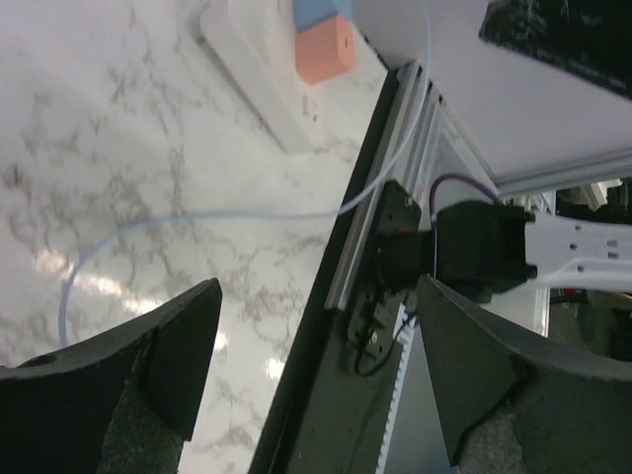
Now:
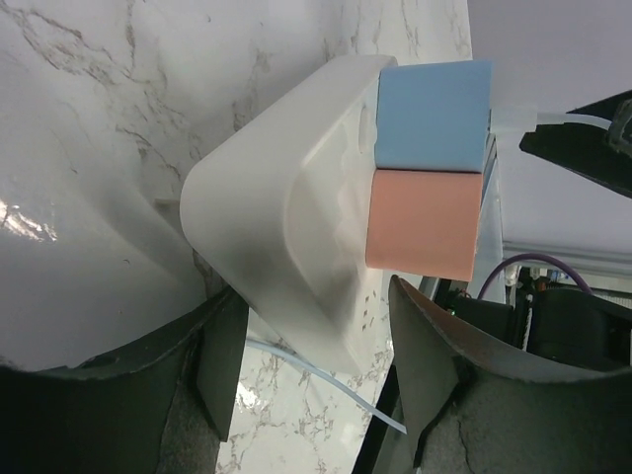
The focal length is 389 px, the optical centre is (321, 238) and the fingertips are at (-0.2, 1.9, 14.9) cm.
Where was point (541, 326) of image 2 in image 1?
[443, 245]
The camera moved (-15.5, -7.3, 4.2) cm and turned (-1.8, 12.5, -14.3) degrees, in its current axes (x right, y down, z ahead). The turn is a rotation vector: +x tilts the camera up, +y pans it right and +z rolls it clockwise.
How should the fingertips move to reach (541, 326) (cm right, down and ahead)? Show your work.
In image 1: (443, 245)
Lens distortion: small
Without the rotation = (443, 245) rotated by (1.8, -12.5, 14.3) degrees = (351, 251)
Shift in x = 351 − 541 = -190 px
Pixels from centre = 351 − 321 = 30 px
Depth = (focal length × move right − pixels from centre × move ahead) ÷ shift = (389 × (-15.5) − 30 × 4.2) ÷ (-190) = (-6029.5 − 126) ÷ (-190) = -6155.5 ÷ (-190) = 32.4 cm
Right of the camera ≈ 18.5 cm
Down from the camera ≈ 7.4 cm
Offset = (right, down, depth) − fingertips = (18.5, 7.4, 32.4) − (-0.2, 1.9, 14.9) = (18.7, 5.5, 17.5) cm
Between the fingers? no
